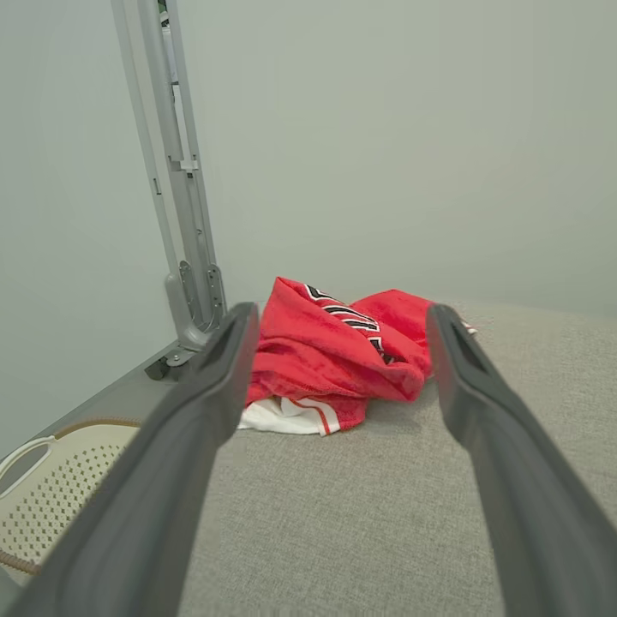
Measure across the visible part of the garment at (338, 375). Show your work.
Actual size ≈ 10.7 cm
Opposite edges: (332, 433), (346, 304)
Apparent size = √((346 − 332)² + (433 − 304)²) = 130 px
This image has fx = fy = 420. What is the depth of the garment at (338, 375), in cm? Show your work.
Depth = focal length × actual size ÷ apparent size = 420 × 10.7 ÷ 130 = 34.6 cm
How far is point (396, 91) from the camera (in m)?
0.744
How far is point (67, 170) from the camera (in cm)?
73.3
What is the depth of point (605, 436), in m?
0.301
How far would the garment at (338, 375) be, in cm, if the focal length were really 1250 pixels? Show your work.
Depth = focal length × actual size ÷ apparent size = 1250 × 10.7 ÷ 130 = 102.9 cm
